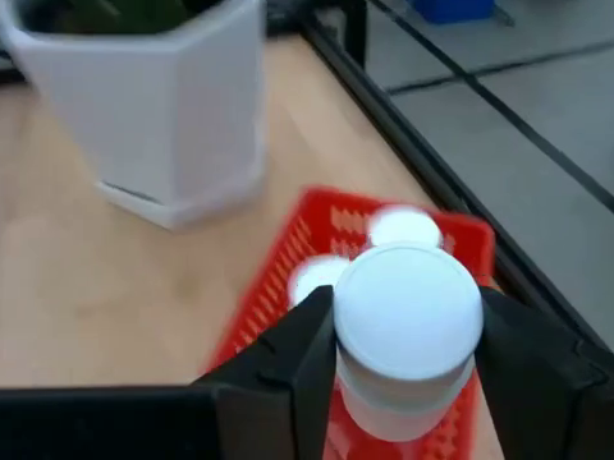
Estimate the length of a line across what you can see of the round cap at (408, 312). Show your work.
Actual size: about 3.4 cm
Edges: (408, 243), (408, 380)
Apparent size = 380 - 243 = 137 px
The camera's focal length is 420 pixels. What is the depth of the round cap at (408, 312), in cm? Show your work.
Distance = focal length * actual size / apparent size = 420 * 3.4 / 137 = 10.4 cm
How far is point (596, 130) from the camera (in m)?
1.760
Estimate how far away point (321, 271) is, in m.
0.181
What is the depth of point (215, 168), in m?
0.274
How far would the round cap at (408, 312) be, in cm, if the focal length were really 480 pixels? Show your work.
Distance = focal length * actual size / apparent size = 480 * 3.4 / 137 = 11.9 cm
